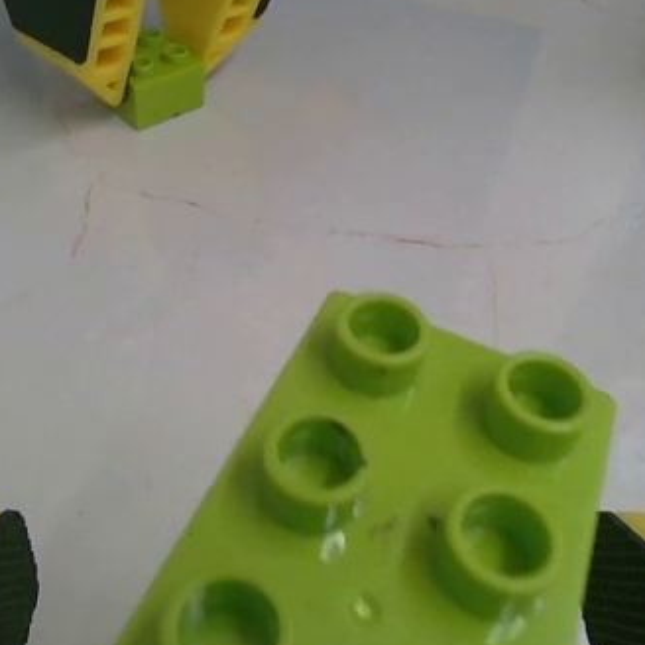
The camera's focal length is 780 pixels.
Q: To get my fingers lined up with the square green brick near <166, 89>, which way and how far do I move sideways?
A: I'd say 5.2cm left.
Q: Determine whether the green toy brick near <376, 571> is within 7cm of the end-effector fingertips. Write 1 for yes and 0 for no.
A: 1
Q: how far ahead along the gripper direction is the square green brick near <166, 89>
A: Around 21.8cm forward.
